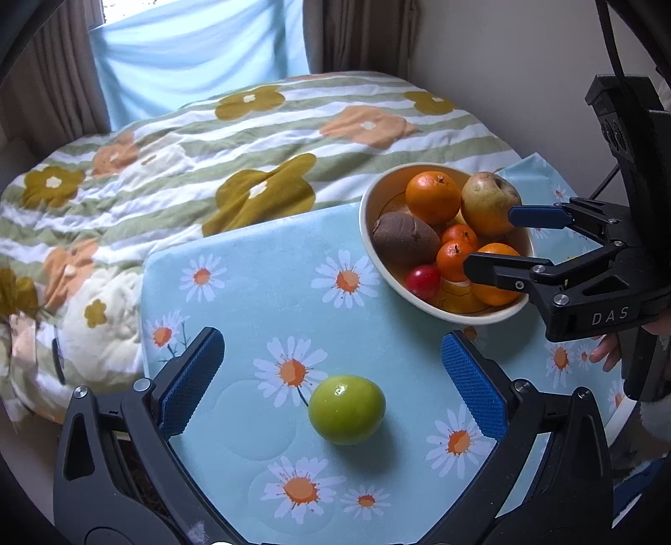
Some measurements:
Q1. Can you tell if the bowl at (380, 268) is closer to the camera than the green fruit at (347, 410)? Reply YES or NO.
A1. NO

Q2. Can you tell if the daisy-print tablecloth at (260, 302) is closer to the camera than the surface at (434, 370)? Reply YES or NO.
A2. NO

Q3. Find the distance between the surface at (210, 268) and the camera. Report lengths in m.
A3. 0.239

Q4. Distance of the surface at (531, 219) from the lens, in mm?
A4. 165

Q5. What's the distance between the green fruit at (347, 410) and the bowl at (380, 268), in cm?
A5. 11.0

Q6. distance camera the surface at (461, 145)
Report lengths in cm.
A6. 65.6

